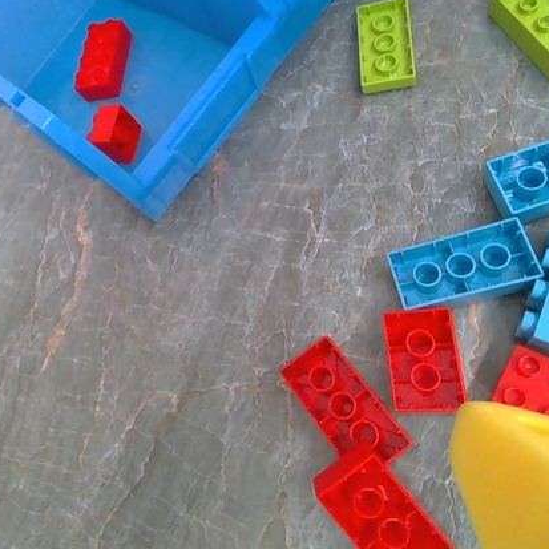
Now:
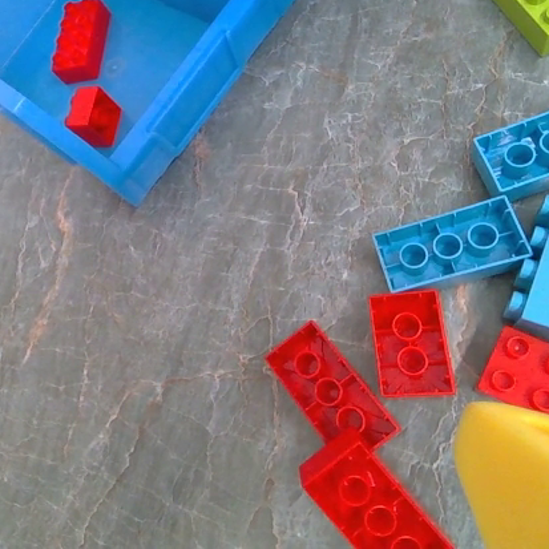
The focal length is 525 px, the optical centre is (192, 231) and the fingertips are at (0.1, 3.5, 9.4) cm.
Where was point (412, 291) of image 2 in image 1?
[425, 309]
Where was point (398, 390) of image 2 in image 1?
[411, 405]
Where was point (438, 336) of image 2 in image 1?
[450, 354]
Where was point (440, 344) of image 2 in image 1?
[453, 362]
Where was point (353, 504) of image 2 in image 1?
[367, 516]
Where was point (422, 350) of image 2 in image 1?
[434, 366]
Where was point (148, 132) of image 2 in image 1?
[169, 149]
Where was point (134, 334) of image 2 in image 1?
[151, 346]
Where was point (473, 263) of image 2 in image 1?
[486, 283]
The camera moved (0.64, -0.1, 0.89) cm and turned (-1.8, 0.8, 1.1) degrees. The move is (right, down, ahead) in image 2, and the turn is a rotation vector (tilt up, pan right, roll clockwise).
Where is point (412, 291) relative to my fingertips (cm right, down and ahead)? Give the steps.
Match in image 1: (425, 309)
Lens distortion: small
Corrected for the turn = (425, 309) rotated by (1.8, -0.8, -1.1) degrees = (417, 287)
Parallax in x = 417 − 412 = 5 px, too small to triangulate
Depth by eye ≈ 24.7 cm
Right of the camera = (x − centre x) × depth / focal length = (412 − 192) × 24.7 / 525 = 10.4 cm
Down from the camera = (y − centre y) × depth / focal length = (291 − 231) × 24.7 / 525 = 2.8 cm
From the fingertips = (right, down, depth) − fingertips = (10.4, 2.8, 24.7) − (0.1, 3.5, 9.4) = (10.3, -0.7, 15.3) cm
Between the fingers? no
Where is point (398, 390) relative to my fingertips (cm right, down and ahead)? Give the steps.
Match in image 1: (411, 405)
Lens distortion: small
Corrected for the turn = (411, 405) rotated by (1.8, -0.8, -1.1) degrees = (403, 382)
Parallax in y = 382 − 390 = -8 px, too small to triangulate
Depth by eye ≈ 24.8 cm
Right of the camera = (x − centre x) × depth / focal length = (398 − 192) × 24.8 / 525 = 9.7 cm
Down from the camera = (y − centre y) × depth / focal length = (390 − 231) × 24.8 / 525 = 7.5 cm
From the fingertips = (right, down, depth) − fingertips = (9.7, 7.5, 24.8) − (0.1, 3.5, 9.4) = (9.6, 4.0, 15.4) cm
Between the fingers? no
